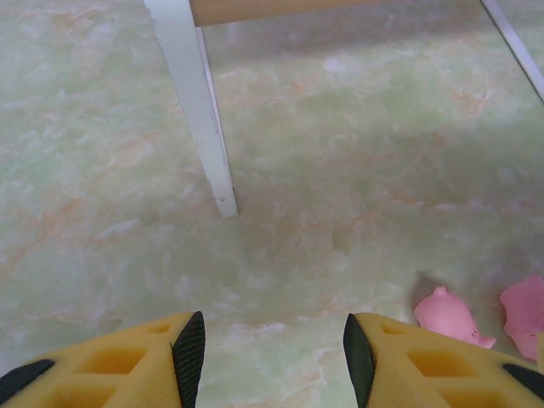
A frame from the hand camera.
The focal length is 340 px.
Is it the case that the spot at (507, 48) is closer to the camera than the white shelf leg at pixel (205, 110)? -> no
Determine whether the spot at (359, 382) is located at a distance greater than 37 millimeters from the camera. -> yes
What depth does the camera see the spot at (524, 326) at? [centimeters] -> 19.7 centimeters
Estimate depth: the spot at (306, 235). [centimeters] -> 23.3 centimeters
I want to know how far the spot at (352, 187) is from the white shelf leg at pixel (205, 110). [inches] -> 5.8 inches
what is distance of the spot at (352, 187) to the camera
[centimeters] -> 24.7 centimeters
